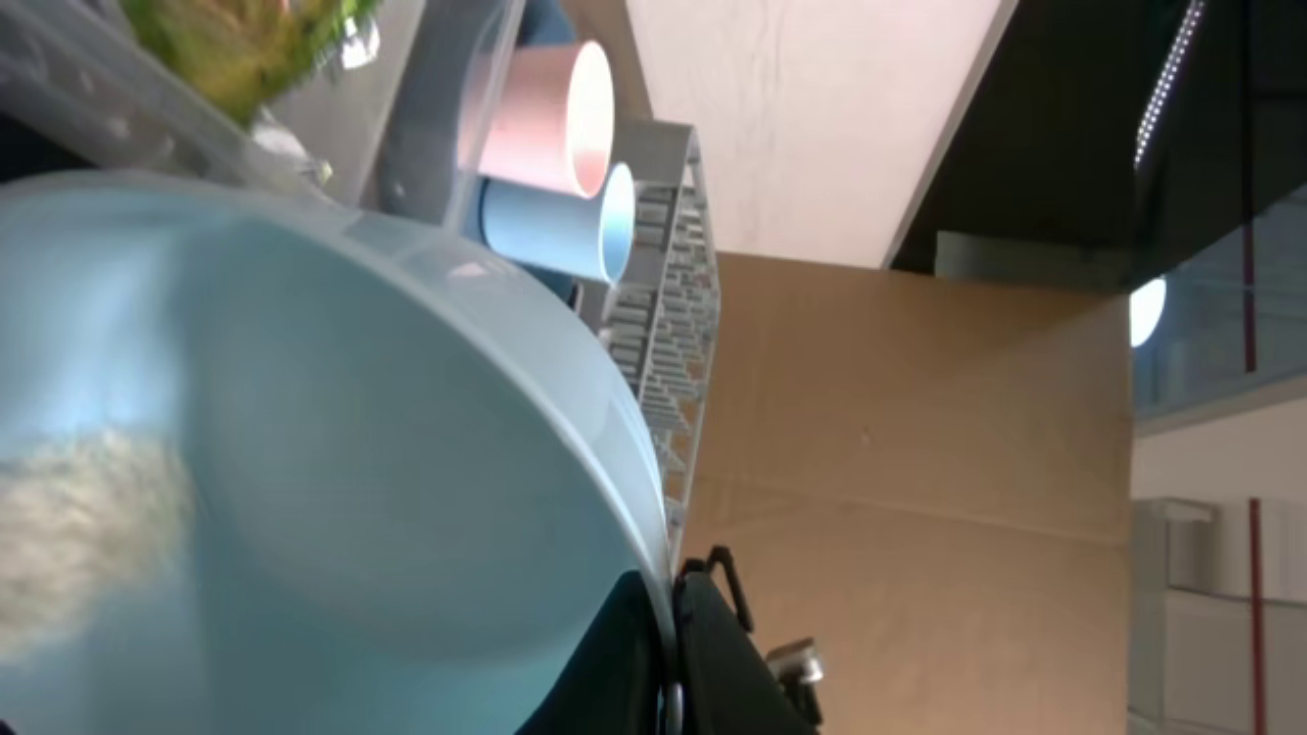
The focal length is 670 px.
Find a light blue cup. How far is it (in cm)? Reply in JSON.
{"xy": [564, 233], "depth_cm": 40.0}
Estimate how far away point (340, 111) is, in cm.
21.9
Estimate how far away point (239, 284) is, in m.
0.12
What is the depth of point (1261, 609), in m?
2.06
